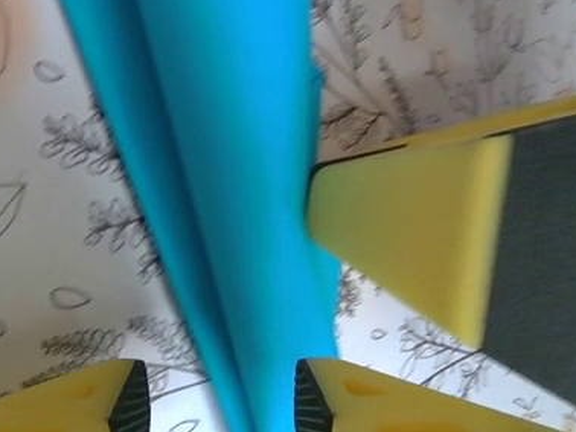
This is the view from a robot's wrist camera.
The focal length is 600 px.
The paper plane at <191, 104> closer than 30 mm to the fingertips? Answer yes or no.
No
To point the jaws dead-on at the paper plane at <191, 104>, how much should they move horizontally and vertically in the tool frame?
5 mm left and 36 mm up
